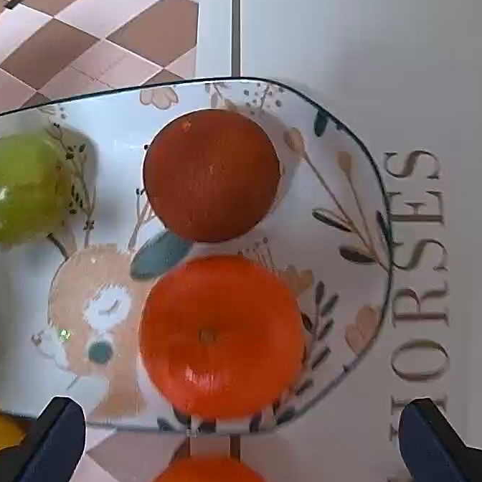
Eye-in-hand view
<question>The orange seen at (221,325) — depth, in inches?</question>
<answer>6.0</answer>
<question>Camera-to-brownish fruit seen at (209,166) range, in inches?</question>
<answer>6.2</answer>
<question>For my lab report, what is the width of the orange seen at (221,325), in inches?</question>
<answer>2.4</answer>
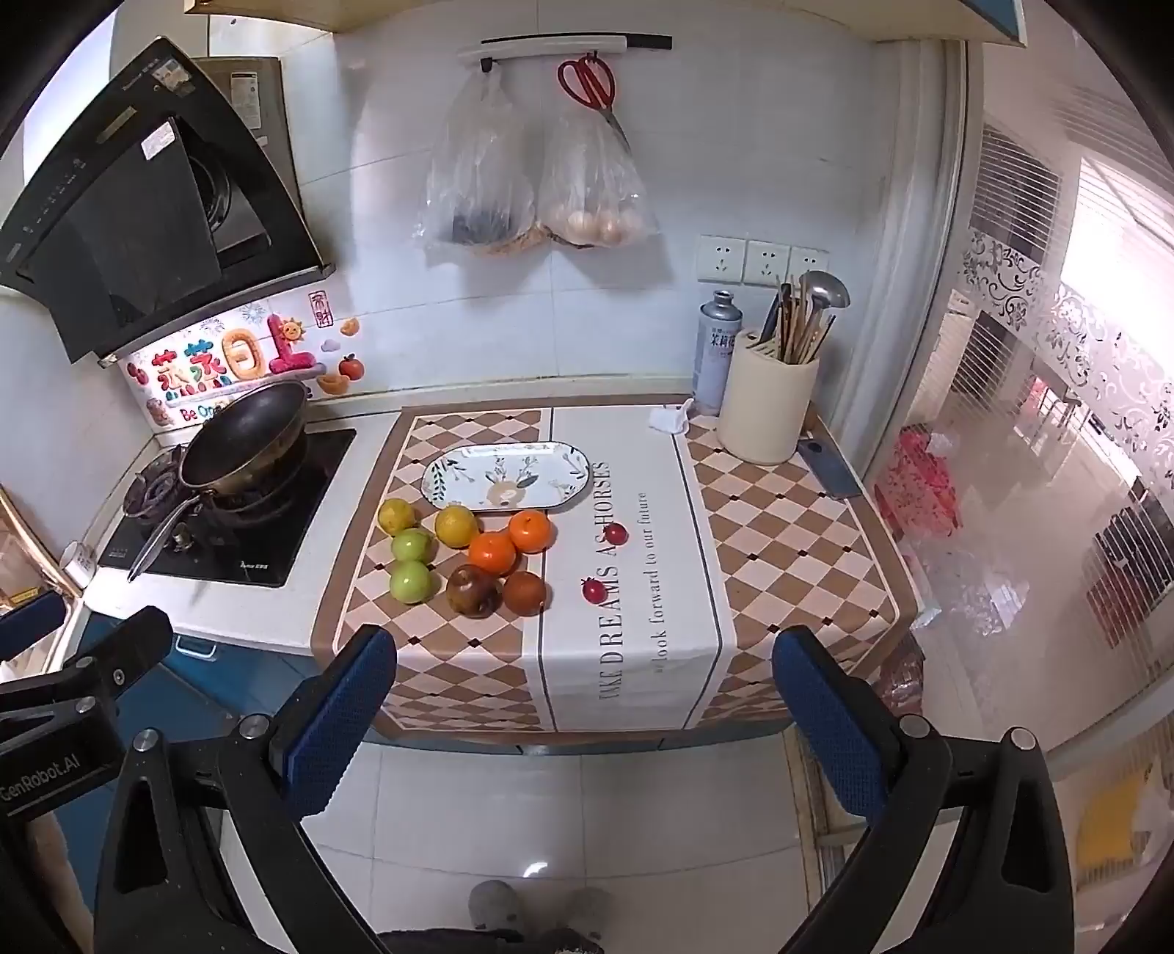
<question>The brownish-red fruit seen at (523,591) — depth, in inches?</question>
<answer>22.0</answer>
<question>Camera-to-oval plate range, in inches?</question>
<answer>29.6</answer>
